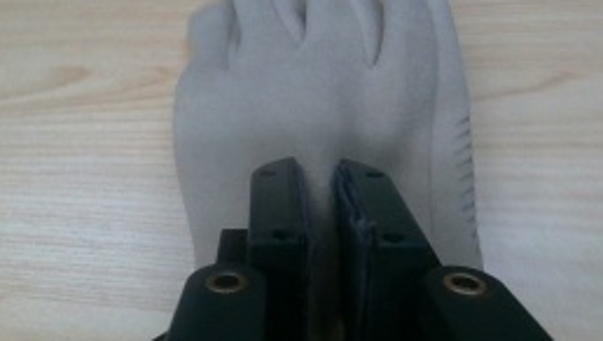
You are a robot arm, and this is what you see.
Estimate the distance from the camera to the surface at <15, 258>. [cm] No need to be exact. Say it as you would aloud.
Sixteen centimetres.
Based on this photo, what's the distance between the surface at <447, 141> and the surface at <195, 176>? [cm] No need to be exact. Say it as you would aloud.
Seven centimetres.
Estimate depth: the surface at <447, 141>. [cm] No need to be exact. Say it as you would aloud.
Fourteen centimetres.
